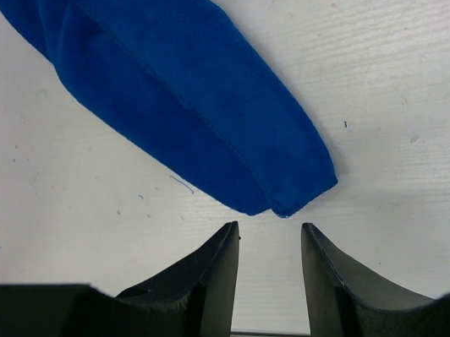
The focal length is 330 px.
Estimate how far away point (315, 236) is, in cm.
12.5
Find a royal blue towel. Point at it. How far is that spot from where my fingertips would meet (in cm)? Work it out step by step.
Where the fingertips would meet: at (269, 231), depth ≈ 14.9 cm
Royal blue towel: at (151, 57), depth ≈ 22.3 cm
Forward = object depth - fingertip depth = 22.3 - 14.9 = 7.4 cm
Right of the fingertips ≈ -8.0 cm
Down from the fingertips ≈ -10.8 cm
Distance = √(forward² + right² + down²) = √(7.4² + (-8.0)² + (-10.8)²) = 15.3 cm
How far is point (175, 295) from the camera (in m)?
0.071
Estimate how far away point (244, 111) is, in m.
0.225
